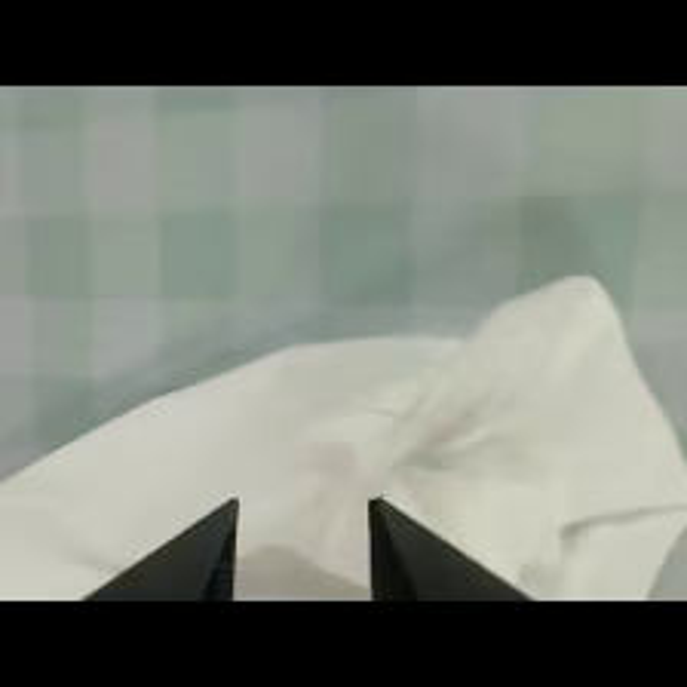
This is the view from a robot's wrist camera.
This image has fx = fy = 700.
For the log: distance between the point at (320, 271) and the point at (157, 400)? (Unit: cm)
10.3 cm.
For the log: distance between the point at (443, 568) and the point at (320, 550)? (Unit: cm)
16.9 cm.
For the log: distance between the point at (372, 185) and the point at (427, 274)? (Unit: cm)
4.0 cm.
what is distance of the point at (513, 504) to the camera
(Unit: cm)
27.2 cm.
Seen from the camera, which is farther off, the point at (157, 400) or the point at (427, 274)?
The point at (157, 400).
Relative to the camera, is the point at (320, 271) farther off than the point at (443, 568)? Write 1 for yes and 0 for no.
1
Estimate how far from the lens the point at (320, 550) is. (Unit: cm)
31.0 cm.
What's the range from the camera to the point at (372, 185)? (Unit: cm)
27.1 cm.
